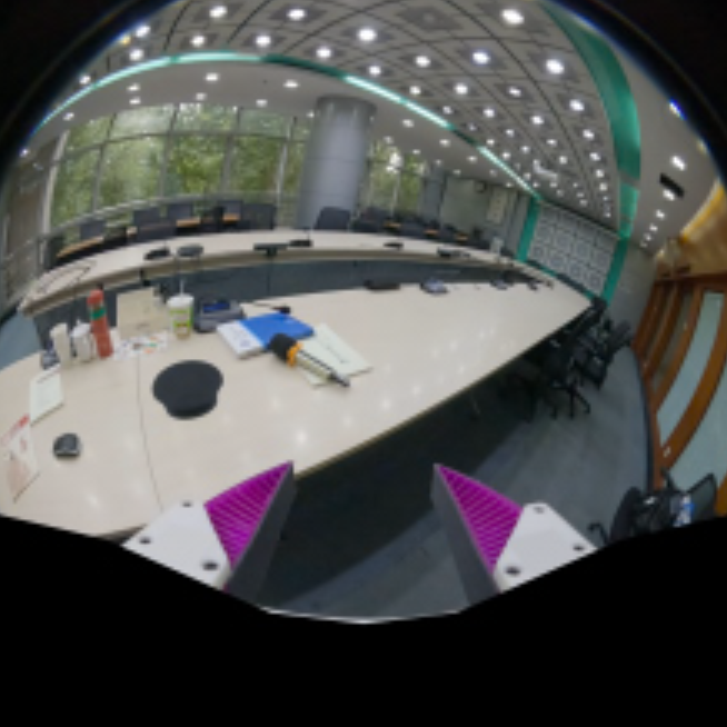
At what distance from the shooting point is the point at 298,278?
273.9 cm

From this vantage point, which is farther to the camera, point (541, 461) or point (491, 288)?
point (491, 288)

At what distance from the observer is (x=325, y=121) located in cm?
333.5

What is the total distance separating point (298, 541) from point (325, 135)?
493.8 centimetres

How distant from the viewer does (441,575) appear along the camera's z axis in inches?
41.65

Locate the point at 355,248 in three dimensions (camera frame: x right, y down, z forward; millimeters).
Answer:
(-79, -1078, 2591)

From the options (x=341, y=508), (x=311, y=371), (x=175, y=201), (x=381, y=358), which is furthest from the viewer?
(x=175, y=201)

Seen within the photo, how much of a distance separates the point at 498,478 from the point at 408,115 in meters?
5.739

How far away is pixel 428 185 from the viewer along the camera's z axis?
7923 mm

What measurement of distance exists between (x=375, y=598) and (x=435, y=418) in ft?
4.405

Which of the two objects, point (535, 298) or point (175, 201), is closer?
point (535, 298)

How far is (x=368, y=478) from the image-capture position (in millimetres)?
1528

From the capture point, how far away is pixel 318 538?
117.8 centimetres

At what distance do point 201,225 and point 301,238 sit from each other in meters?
1.281

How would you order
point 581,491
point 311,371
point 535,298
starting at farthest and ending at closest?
1. point 535,298
2. point 581,491
3. point 311,371

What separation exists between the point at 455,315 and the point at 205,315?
1237mm

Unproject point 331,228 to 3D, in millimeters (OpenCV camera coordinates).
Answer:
(-452, -1919, 3827)

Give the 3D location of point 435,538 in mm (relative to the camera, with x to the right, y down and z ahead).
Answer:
(359, 880, 1242)

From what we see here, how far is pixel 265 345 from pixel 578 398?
310.2cm

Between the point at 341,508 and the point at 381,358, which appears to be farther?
the point at 341,508

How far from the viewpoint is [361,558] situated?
1117 mm

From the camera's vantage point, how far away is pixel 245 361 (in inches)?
32.48

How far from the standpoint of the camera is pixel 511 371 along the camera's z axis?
264.9 cm
